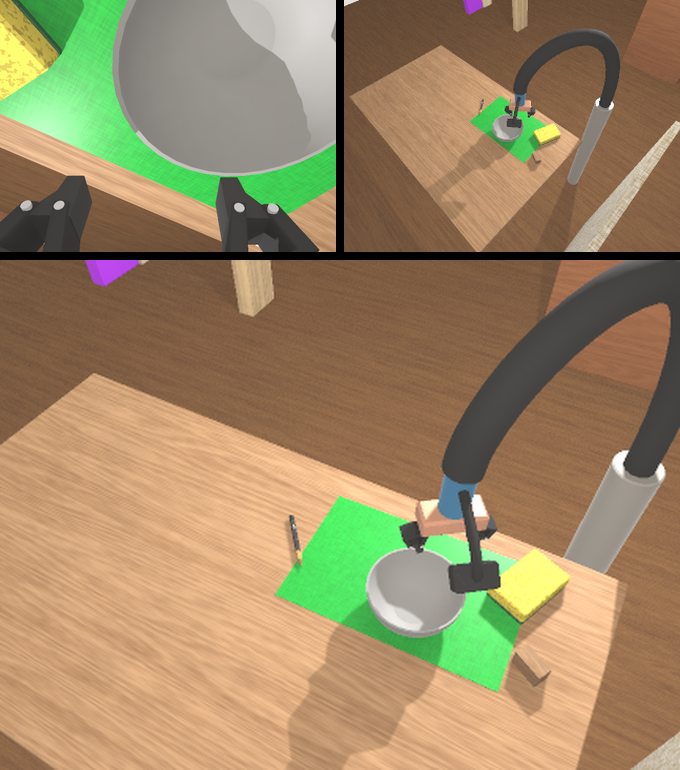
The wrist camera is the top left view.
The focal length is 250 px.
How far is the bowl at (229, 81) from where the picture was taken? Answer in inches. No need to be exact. Depth: 7 in.
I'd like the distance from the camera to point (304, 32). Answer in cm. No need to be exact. 16 cm, roughly.
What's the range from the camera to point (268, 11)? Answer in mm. 159 mm, roughly.
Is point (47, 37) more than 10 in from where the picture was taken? Nope
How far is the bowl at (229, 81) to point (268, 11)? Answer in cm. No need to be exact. Close to 5 cm.
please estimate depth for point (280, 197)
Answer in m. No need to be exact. The camera is 0.28 m from point (280, 197).
